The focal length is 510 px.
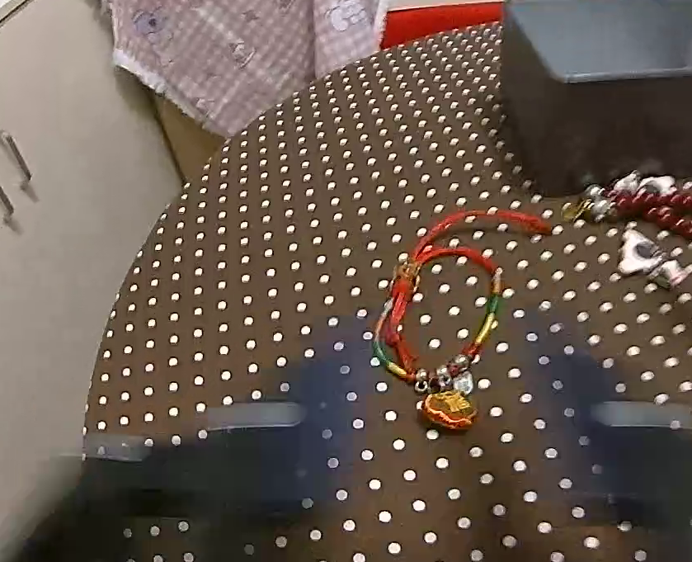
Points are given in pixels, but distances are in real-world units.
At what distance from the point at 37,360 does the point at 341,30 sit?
0.733 metres

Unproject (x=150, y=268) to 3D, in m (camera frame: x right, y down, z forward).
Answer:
(-0.098, -0.003, 0.242)

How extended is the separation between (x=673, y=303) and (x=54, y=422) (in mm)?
772

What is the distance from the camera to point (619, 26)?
0.211 meters

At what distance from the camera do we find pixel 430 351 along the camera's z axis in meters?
0.191

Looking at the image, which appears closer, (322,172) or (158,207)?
(322,172)

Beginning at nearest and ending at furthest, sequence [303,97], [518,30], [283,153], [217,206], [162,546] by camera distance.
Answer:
[162,546]
[518,30]
[217,206]
[283,153]
[303,97]

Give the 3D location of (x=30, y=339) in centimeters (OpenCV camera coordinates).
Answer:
(-45.8, 10.3, 63.0)

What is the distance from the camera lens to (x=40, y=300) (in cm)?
66.5

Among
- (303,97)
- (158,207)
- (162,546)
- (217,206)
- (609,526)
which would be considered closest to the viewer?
(609,526)

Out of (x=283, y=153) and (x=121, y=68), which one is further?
(x=121, y=68)

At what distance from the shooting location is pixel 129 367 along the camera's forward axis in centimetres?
20.6

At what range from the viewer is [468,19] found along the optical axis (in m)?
1.235

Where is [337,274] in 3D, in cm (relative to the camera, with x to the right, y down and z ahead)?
(-0.4, -0.3, 22.3)

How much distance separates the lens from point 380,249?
0.229m

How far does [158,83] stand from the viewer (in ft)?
3.136

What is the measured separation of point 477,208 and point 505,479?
0.131m

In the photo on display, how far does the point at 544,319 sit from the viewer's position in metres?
0.191

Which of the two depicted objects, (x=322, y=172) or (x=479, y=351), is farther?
(x=322, y=172)

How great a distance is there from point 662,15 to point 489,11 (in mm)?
1186

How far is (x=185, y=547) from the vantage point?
15.5 cm

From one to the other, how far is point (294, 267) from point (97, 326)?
0.724 metres

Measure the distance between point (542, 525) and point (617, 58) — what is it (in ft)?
0.646
